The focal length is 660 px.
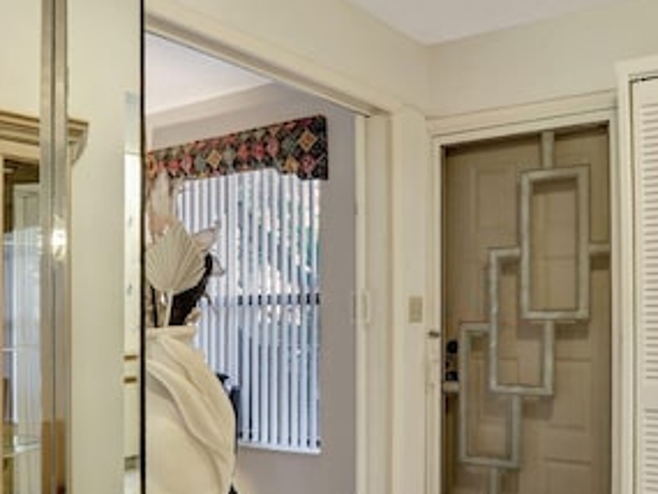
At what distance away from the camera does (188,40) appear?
2.38 metres

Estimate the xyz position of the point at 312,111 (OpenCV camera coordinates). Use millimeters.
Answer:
(-50, -750, 3921)

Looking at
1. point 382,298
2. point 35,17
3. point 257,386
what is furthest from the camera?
point 257,386

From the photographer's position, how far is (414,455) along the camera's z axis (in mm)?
3077

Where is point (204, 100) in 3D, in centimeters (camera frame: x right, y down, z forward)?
(-70, -88, 442)

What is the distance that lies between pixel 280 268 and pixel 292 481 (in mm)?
1253

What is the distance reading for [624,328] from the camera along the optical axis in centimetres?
238

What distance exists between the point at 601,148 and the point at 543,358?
0.99 meters

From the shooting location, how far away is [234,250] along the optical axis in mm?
4416

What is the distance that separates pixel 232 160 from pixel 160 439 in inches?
117

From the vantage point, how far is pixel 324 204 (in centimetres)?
388

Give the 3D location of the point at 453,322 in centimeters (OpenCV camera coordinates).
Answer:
(63, 38, 324)

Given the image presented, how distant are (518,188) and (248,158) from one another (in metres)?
1.73

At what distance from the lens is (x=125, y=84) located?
1.03 m

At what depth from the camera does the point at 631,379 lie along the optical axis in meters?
2.33

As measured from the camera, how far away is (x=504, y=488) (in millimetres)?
2989

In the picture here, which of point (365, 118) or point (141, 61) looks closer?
point (141, 61)

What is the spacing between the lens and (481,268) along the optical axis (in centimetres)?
317

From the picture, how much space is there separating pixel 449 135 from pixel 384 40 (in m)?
0.52

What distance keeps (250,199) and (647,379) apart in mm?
2728

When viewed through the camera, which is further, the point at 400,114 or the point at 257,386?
the point at 257,386

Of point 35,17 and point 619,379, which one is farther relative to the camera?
point 619,379

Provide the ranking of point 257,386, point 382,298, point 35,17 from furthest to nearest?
1. point 257,386
2. point 382,298
3. point 35,17
